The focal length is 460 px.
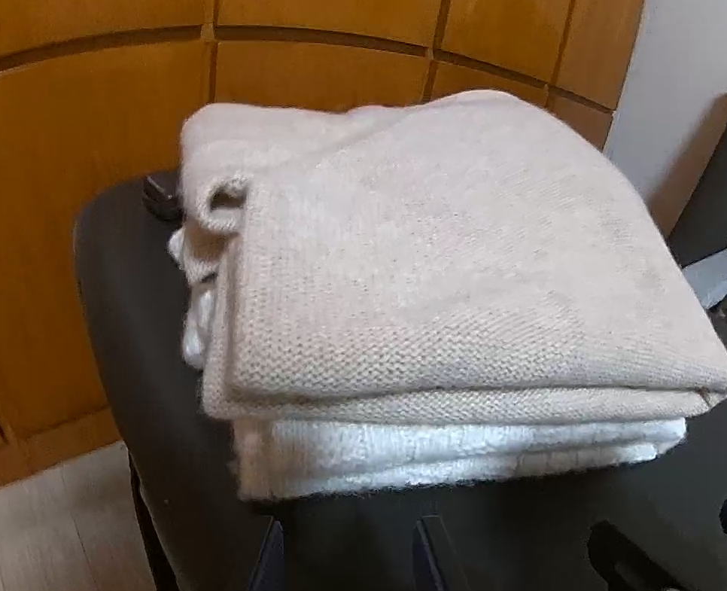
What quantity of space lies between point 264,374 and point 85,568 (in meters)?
0.543

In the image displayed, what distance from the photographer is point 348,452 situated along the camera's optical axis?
4.84 inches

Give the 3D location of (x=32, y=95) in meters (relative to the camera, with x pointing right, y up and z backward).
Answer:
(-0.327, 0.232, -0.358)

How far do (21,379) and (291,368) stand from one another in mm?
542

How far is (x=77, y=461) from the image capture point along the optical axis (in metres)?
0.553

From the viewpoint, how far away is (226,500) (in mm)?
134

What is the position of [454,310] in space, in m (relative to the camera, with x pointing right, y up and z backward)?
(0.024, -0.003, -0.120)

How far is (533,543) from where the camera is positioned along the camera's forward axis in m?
0.135

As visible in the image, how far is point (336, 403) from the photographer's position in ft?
0.382

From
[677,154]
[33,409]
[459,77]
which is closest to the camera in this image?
[33,409]

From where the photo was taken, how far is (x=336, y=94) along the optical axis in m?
0.612

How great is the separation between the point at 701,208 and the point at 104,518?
1242mm

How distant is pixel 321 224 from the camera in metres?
0.140

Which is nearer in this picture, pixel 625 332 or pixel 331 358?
pixel 331 358

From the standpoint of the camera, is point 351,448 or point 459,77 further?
point 459,77

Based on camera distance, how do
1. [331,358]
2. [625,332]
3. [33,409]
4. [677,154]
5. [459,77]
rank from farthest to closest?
[677,154]
[459,77]
[33,409]
[625,332]
[331,358]

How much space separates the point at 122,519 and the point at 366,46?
72.4cm

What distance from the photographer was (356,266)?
0.423 feet

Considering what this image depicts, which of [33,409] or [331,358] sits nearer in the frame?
[331,358]

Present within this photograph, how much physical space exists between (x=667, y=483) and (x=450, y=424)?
137 millimetres

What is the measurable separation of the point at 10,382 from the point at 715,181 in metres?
1.308

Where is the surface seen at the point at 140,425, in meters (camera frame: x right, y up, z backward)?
(-0.090, -0.049, -0.165)

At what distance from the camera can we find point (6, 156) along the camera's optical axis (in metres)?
0.364
